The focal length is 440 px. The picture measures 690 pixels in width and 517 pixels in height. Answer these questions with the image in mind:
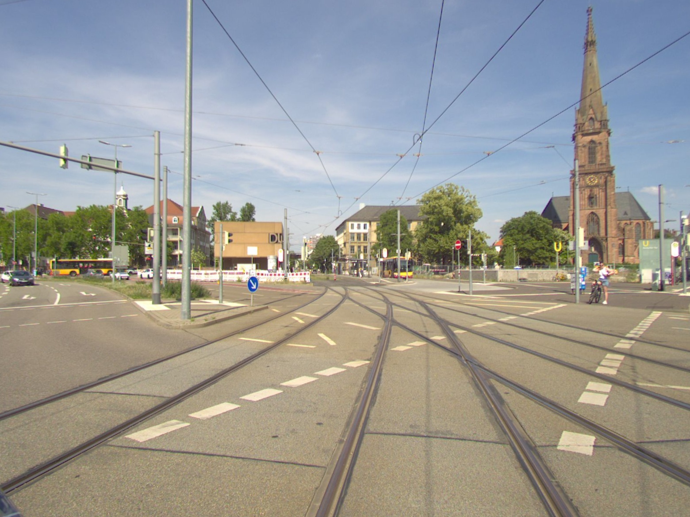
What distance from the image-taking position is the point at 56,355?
8.56m

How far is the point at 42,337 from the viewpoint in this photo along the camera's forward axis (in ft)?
35.8

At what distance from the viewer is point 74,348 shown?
29.8ft

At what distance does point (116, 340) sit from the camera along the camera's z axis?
10317 mm

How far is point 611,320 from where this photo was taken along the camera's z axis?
47.1ft

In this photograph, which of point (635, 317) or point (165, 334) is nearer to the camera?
point (165, 334)

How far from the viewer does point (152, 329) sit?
475 inches

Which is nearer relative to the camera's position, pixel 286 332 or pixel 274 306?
pixel 286 332

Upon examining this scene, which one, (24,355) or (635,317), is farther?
(635,317)

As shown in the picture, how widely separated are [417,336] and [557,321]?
599 centimetres

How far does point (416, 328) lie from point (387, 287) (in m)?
30.9

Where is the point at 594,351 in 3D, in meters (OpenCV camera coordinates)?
(4.88, 1.77, 8.89)

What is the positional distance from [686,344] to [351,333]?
731 cm

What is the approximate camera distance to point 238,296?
29.4 meters

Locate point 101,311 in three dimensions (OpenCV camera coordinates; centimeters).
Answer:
(-1004, 214, 1781)

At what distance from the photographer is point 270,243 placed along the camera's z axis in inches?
2348

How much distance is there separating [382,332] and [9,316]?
48.3ft

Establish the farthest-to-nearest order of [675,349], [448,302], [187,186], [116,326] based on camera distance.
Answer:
[448,302] > [116,326] > [187,186] > [675,349]

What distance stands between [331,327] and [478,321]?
4.93m

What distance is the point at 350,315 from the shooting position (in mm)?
16190

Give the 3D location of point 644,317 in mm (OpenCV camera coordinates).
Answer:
(10248, 1950, 15601)

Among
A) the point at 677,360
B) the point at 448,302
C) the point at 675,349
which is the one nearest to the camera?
the point at 677,360

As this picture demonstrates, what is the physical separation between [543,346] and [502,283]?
144 ft
